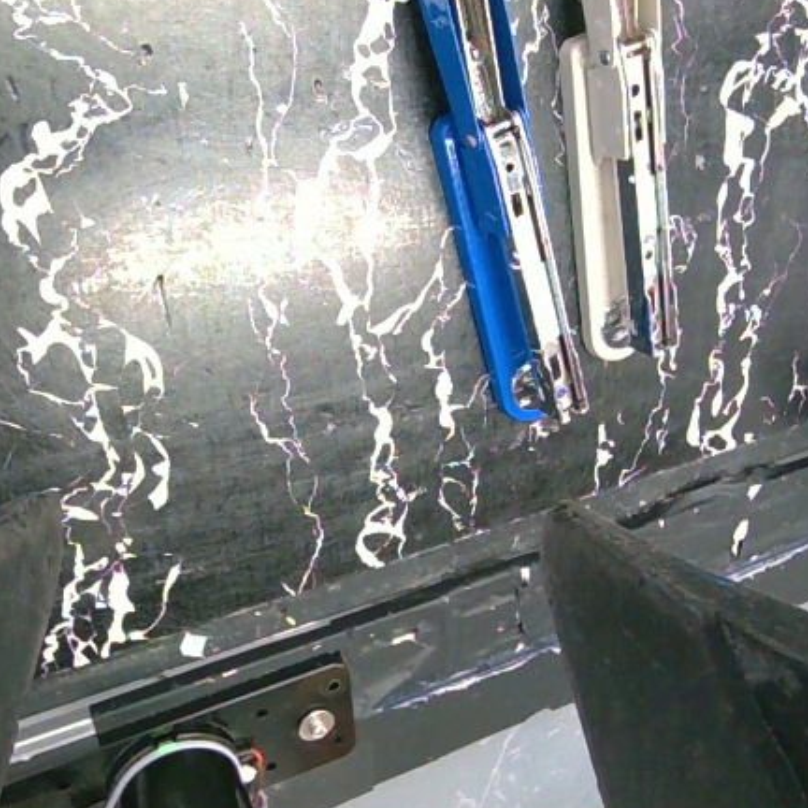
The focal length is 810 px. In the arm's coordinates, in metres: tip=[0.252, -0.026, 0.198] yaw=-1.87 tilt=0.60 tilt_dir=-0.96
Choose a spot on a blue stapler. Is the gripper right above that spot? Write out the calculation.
Blue stapler: at (487, 167)
Where the gripper would land: (116, 282)
Gap right in the image: about 0.141 m
Gap up in the image: about 0.038 m
Image right, in the arm's axes = (cos(yaw), sin(yaw)) = (cos(-1.87), sin(-1.87)) = (-0.295, -0.956)
Image up, in the arm's axes = (-sin(yaw), cos(yaw)) = (0.956, -0.295)
Move = gap right * image right + gap up * image up = 0.141 * (-0.295, -0.956) + 0.038 * (0.956, -0.295) = (-0.005, -0.146) m
Goal = tip + move = (0.252, -0.026) + (-0.005, -0.146) = (0.247, -0.172) m
Length of the move = sqrt((-0.005)^2 + (-0.146)^2) = 0.146 m
Lined up (within 0.02 m)? 0.146 >= 0.02, so no
